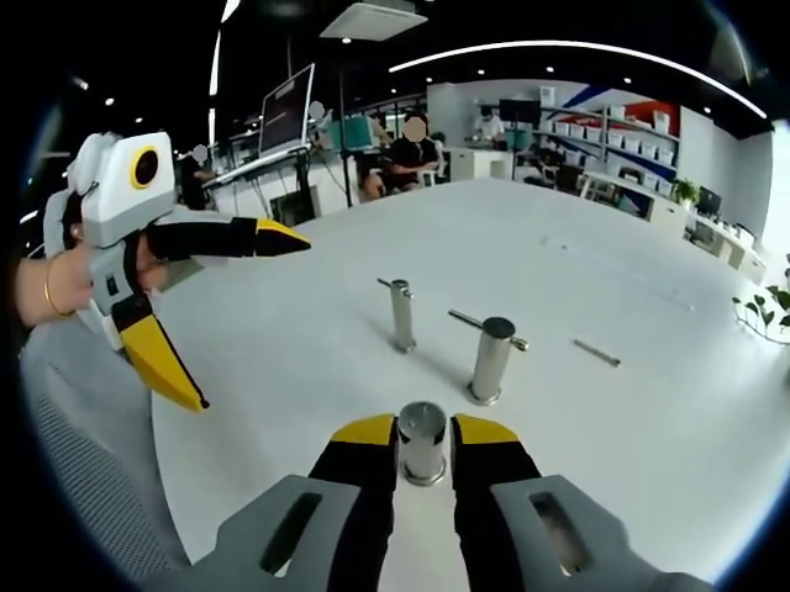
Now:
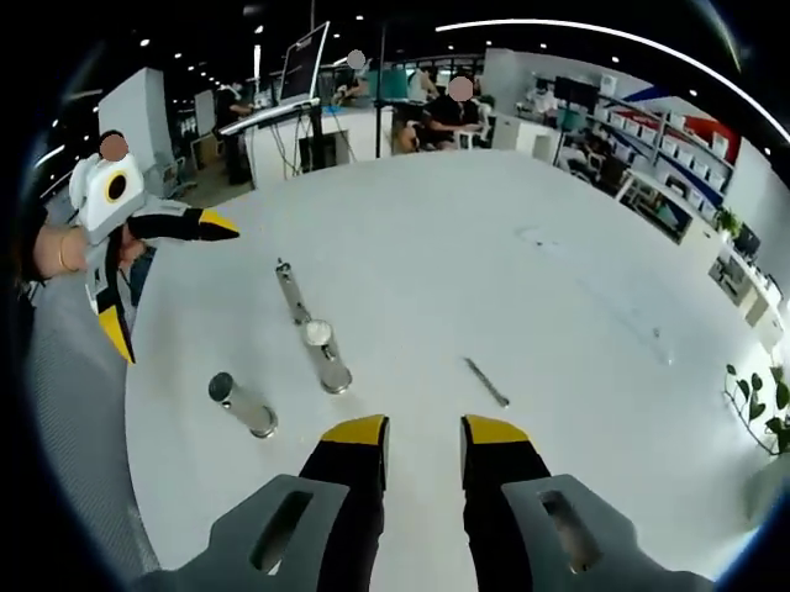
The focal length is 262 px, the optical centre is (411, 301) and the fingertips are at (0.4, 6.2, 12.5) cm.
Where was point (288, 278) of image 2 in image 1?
[405, 294]
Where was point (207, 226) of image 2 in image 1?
[268, 235]
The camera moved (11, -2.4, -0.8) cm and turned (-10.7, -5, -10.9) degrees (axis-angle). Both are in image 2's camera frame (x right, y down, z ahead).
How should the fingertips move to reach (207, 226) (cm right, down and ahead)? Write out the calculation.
Match in image 1: (268, 235)
Lens distortion: too large to triangulate
Depth by eye ≈ 17.1 cm
Right of the camera ≈ -17.8 cm
Down from the camera ≈ -6.5 cm
Offset = (right, down, depth) - fingertips = (-17.8, -6.5, 17.1) - (0.4, 6.2, 12.5) = (-18.2, -12.7, 4.6) cm
Is that point where the fingertips would close? no
